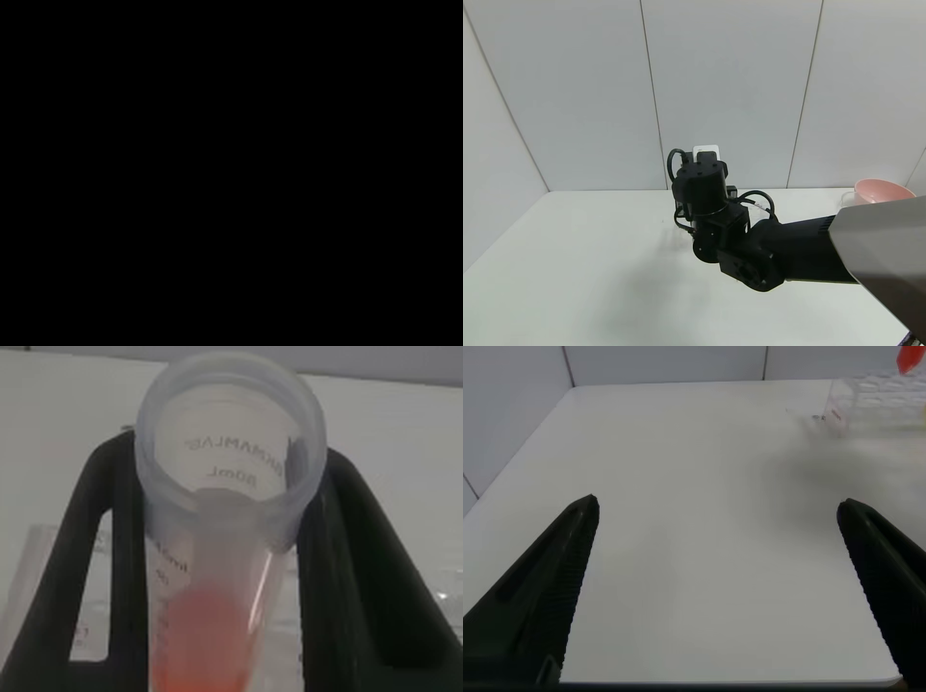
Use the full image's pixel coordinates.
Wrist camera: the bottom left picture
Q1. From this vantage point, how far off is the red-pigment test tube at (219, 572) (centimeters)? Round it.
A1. ~12 cm

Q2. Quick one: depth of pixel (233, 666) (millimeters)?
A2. ~149 mm

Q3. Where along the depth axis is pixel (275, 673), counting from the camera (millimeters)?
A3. ~272 mm

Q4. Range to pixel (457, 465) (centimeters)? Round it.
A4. ~36 cm

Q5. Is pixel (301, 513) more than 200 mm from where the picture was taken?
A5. No

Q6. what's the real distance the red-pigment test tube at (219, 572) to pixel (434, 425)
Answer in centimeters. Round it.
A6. ~30 cm

